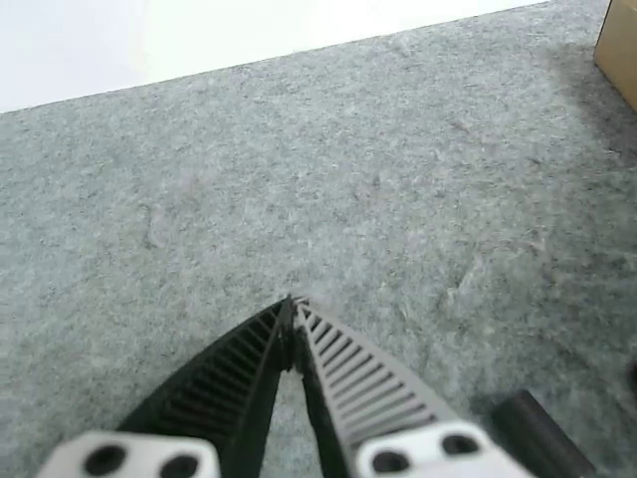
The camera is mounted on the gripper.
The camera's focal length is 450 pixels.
Q1. How distant is the spot at pixel column 192, row 231 from the spot at pixel column 380, row 30 in cm?
A1. Best guess: 27 cm.

Q2. How distant is the spot at pixel column 176, row 406 from the spot at pixel column 357, row 306 in cm?
A2. Best guess: 14 cm.

Q3. How distant is the spot at pixel column 85, row 108 from the spot at pixel column 209, row 372 in cm?
A3. Best guess: 39 cm.

Q4. What's the z-distance of the spot at pixel column 357, row 306 from the camera in cm?
A4. Approximately 22 cm.

Q5. Report the depth value at the spot at pixel column 176, row 406. I need it in cm.
A5. It's 9 cm away.

Q6. The spot at pixel column 85, row 108 closer than 20 cm to the lens? Return a boolean.
A6. False

